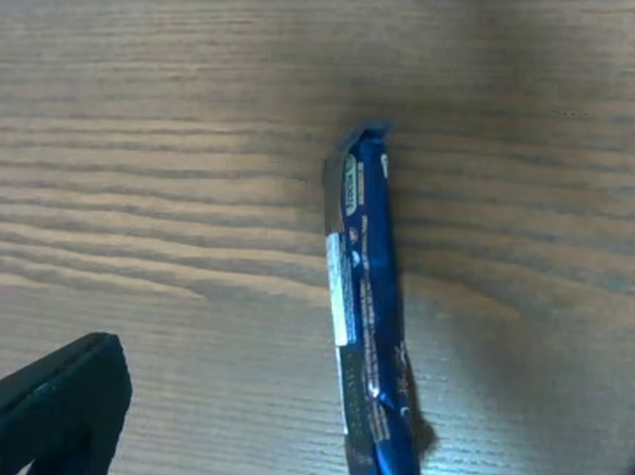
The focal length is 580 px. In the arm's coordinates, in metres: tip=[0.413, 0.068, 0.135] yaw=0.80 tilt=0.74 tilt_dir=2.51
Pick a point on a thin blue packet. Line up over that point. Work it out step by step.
Thin blue packet: pixel (371, 355)
Going straight down, the gripper lands at: (426, 345)
Gap right in the image ~ -0.018 m
Gap up in the image ~ -0.003 m
Image right, in the arm's axes = (cos(yaw), sin(yaw)) = (cos(0.80), sin(0.80)) = (0.697, 0.717)
Image up, in the arm's axes = (-sin(yaw), cos(yaw)) = (-0.717, 0.697)
Move = gap right * image right + gap up * image up = -0.018 * (0.697, 0.717) + (-0.003) * (-0.717, 0.697) = (-0.010, -0.015) m
Target = tip + move = (0.413, 0.068) + (-0.010, -0.015) = (0.403, 0.053) m
Length of the move = sqrt((-0.010)**2 + (-0.015)**2) = 0.018 m
Lined up before moving (within 0.02 m)? 0.018 < 0.02, so yes
